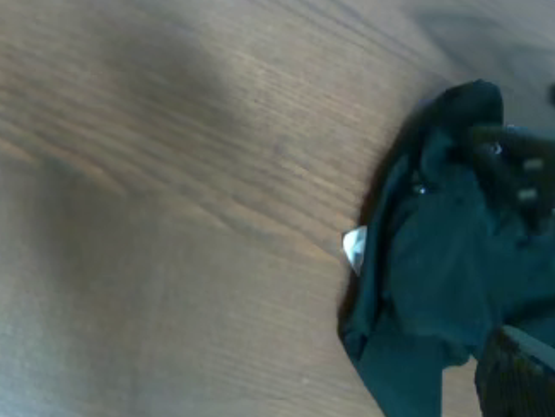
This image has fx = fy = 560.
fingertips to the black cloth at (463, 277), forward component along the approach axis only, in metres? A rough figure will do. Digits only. 0.24
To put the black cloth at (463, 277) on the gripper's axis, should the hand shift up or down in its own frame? down
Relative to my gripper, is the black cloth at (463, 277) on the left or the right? right
